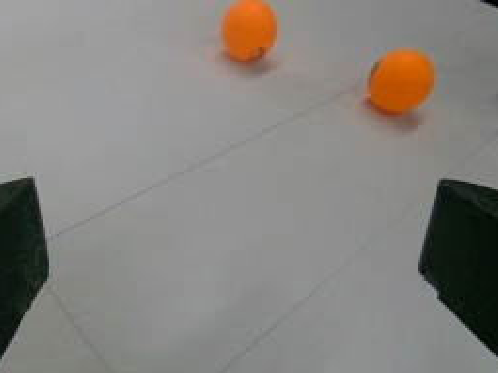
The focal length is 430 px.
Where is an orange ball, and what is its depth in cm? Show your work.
Location: (250, 24)
Edge pixels: (223, 30), (276, 30)
Size in the image = 276 − 223 = 53 px
True size ≈ 3.6 cm
Distance from the camera = focal length × true size ÷ size in the image = 430 × 3.6 ÷ 53 = 29.2 cm
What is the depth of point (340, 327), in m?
0.178
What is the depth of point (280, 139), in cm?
25.7
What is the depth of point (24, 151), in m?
0.219
